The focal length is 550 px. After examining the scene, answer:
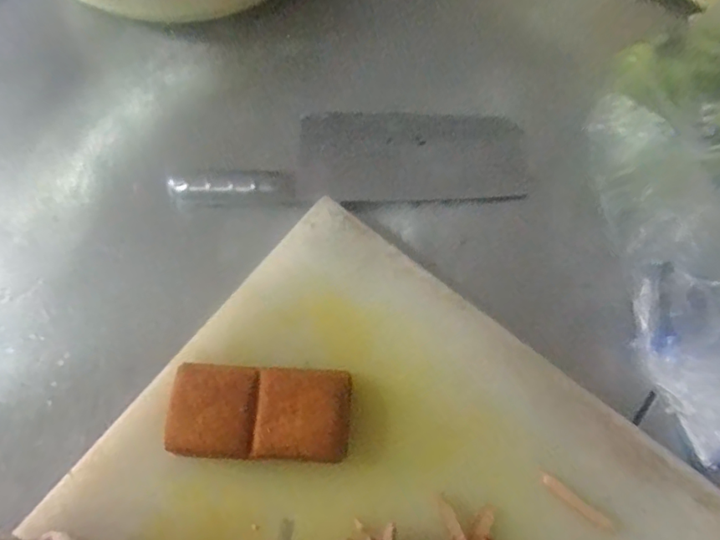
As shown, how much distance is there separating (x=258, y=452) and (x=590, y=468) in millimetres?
236

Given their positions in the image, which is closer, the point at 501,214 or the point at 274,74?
the point at 501,214

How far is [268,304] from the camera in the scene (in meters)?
0.43

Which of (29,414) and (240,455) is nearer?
(240,455)

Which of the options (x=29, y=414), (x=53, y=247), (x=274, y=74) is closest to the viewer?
(x=29, y=414)

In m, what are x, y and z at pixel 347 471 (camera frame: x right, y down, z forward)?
(-0.009, 0.147, 0.397)

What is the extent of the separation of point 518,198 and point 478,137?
0.235 feet

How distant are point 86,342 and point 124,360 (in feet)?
0.12

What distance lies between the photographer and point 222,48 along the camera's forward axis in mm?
551

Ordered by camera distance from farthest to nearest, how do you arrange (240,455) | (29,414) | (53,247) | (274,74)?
(274,74) > (53,247) > (29,414) > (240,455)

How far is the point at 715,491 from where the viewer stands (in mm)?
390

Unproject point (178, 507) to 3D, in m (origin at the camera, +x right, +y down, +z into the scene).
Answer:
(-0.130, 0.171, 0.393)

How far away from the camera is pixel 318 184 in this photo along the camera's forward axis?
1.587 feet

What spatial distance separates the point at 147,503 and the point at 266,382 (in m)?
0.12

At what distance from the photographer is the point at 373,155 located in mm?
498

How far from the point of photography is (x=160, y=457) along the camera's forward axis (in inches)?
15.85

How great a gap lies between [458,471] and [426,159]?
270 millimetres

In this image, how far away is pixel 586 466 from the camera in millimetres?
391

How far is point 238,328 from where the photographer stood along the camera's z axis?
0.43 meters

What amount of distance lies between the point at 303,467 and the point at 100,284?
0.23 metres

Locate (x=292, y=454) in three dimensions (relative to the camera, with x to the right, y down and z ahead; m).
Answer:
(-0.047, 0.128, 0.379)

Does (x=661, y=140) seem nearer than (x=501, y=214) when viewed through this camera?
Yes

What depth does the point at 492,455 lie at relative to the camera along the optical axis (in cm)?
39.7
